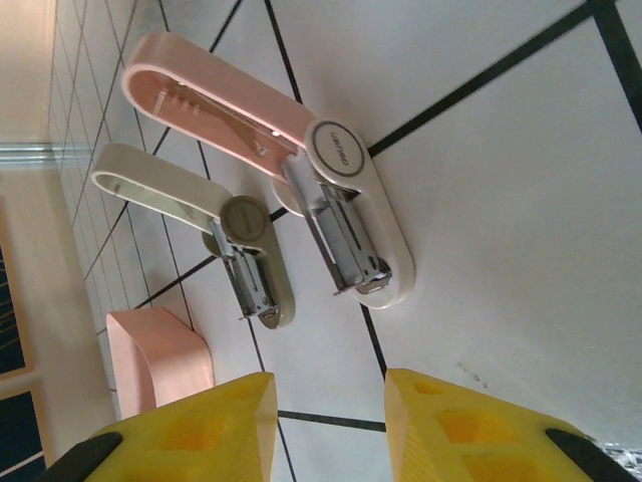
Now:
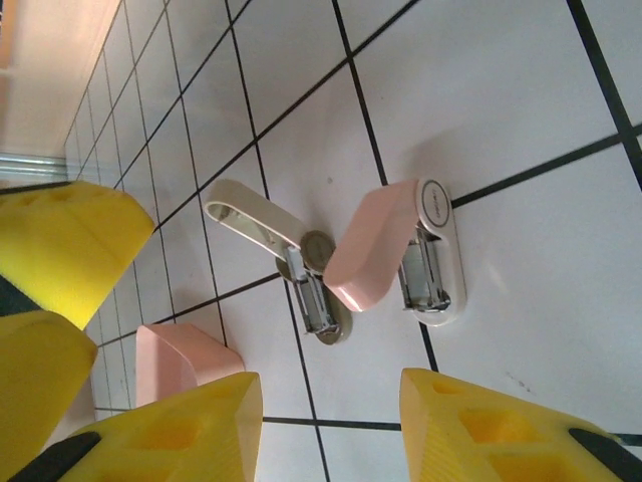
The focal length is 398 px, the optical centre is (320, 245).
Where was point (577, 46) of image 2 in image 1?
out of view
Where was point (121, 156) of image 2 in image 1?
[88, 133]
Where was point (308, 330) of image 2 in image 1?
[245, 313]
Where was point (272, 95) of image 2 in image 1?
[193, 38]
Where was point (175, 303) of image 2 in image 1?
[149, 286]
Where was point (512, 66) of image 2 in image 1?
out of view
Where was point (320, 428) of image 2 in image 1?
[280, 420]
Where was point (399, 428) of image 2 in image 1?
[352, 425]
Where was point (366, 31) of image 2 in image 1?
out of view
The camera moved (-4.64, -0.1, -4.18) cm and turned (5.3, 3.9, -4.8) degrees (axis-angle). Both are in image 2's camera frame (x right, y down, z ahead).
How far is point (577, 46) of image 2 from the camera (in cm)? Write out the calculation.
Match in image 1: out of view, so can't triangulate
Depth ≈ 14.2 cm
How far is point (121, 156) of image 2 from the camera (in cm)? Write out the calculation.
Match in image 1: (88, 133)
Lens distortion: small
Without the rotation = (88, 133) rotated by (-5.3, -3.9, 4.8) degrees = (65, 148)
Shift in x = 65 - 121 = -56 px
Pixels from centre = 65 - 320 = -255 px
Depth = (focal length * move right - pixels from centre * move ahead) / shift = (398 * (-4.64) - (-255) * (-4.18)) / (-56) = (-1846.72 - 1065.9) / (-56) = -2912.62 / (-56) = 52.0 cm
